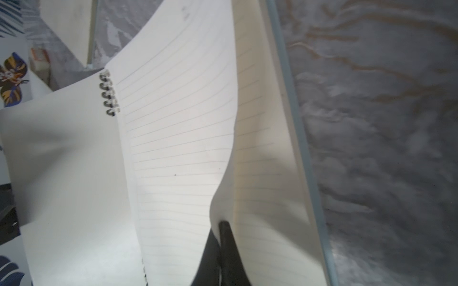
In the tool frame, the up-or-down offset from the tool line to the notebook located at (161, 158) is 0.01 m up.
Centering the tool tip on the notebook located at (161, 158) calls for a sideways translation of 0.06 m to the left.
The lined page located at (174, 73) is located 0.11 m from the end effector's fingertips.
